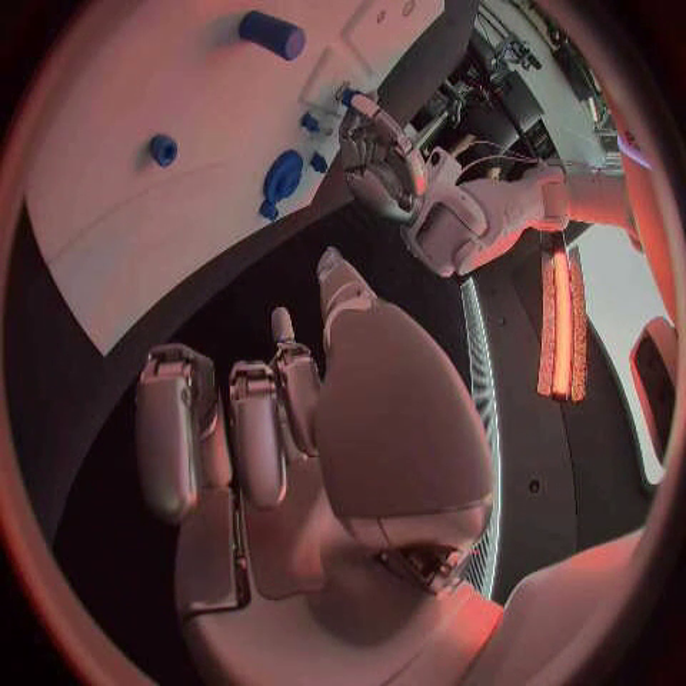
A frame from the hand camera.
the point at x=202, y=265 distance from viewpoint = 7 inches
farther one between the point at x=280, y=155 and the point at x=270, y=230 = The point at x=270, y=230
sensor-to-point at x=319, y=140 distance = 8 inches
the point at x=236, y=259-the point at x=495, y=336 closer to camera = The point at x=236, y=259
